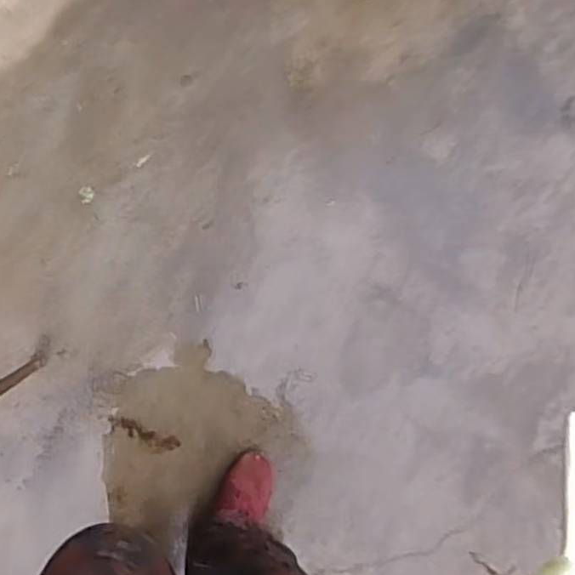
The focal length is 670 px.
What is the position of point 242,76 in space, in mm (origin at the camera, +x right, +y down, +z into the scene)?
(-93, -412, 1297)

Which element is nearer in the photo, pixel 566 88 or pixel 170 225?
pixel 170 225

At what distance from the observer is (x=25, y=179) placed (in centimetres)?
120.5

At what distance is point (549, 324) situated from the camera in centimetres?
140.3

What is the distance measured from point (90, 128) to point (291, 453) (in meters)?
0.72

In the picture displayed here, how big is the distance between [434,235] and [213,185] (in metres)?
0.42

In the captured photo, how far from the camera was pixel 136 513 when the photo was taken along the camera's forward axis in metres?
1.25

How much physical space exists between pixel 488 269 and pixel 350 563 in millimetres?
598

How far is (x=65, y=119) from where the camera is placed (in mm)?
1223

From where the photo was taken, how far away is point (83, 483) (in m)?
1.23

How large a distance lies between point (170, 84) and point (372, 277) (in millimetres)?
536

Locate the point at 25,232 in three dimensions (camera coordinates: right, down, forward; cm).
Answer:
(-50.8, -10.5, 121.7)

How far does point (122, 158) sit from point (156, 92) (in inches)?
5.81

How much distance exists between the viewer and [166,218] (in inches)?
50.20

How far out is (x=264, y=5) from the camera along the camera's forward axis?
1307 millimetres

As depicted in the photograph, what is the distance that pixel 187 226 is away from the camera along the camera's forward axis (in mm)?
1281

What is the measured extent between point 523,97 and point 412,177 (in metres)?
0.26

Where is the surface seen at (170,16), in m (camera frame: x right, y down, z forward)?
(-0.231, -0.533, 1.267)

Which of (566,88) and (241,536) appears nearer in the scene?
(241,536)

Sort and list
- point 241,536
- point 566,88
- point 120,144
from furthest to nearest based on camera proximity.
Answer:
point 566,88
point 120,144
point 241,536

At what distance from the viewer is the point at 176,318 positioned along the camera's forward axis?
128.6 cm

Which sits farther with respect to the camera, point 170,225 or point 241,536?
point 170,225

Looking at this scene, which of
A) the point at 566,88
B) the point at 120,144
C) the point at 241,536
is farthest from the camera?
the point at 566,88
